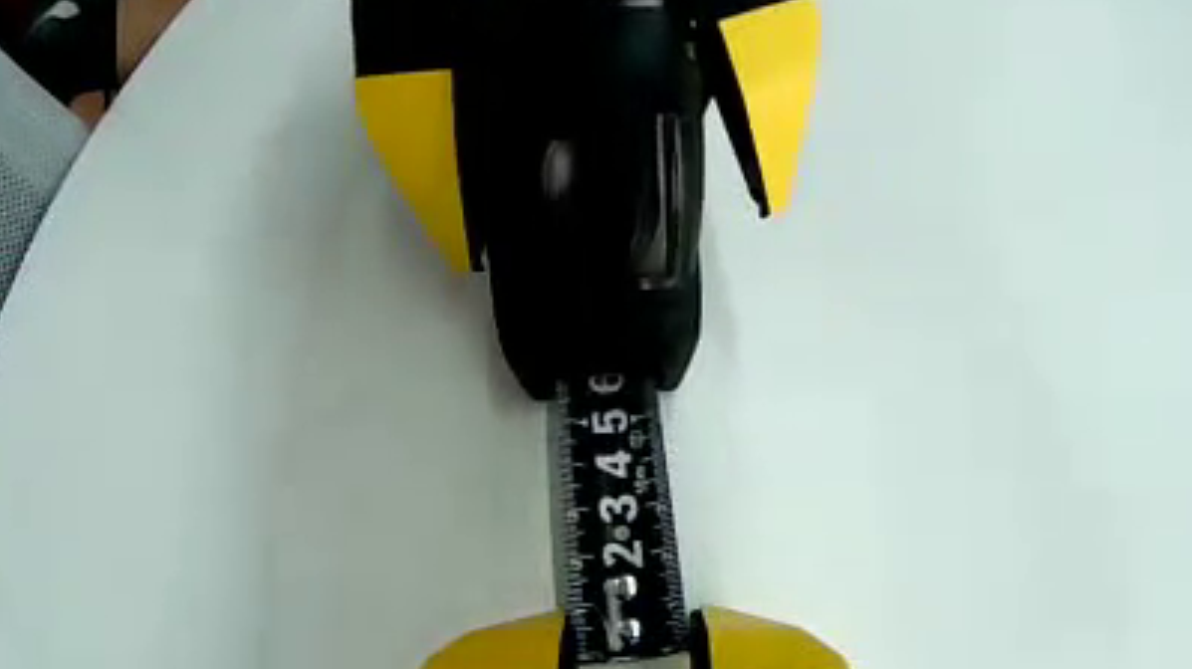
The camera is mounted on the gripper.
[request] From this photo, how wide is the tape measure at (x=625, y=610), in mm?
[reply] Probably around 23mm.
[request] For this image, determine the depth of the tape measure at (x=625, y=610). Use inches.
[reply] 4.5in, roughly.
